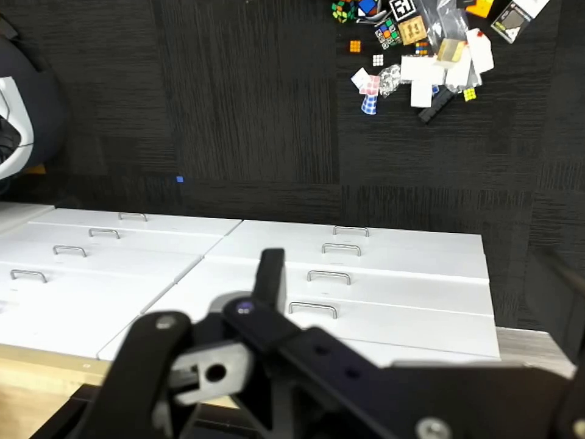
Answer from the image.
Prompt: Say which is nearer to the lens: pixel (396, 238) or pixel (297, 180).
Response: pixel (396, 238)

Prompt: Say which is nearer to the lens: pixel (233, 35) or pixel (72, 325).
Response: pixel (72, 325)

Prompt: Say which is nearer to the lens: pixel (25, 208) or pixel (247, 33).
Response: pixel (247, 33)

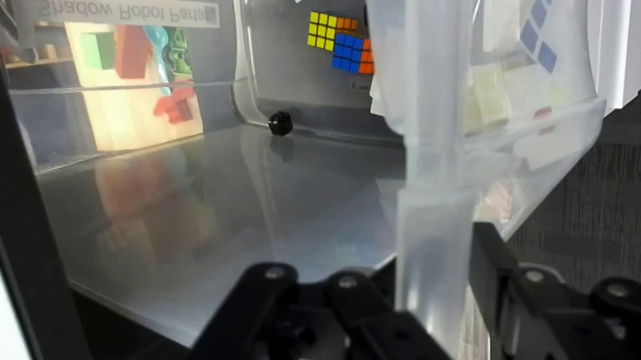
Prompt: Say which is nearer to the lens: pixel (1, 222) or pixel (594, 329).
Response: pixel (594, 329)

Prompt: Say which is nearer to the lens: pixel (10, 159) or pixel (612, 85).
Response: pixel (10, 159)

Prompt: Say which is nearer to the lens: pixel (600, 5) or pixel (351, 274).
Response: pixel (351, 274)

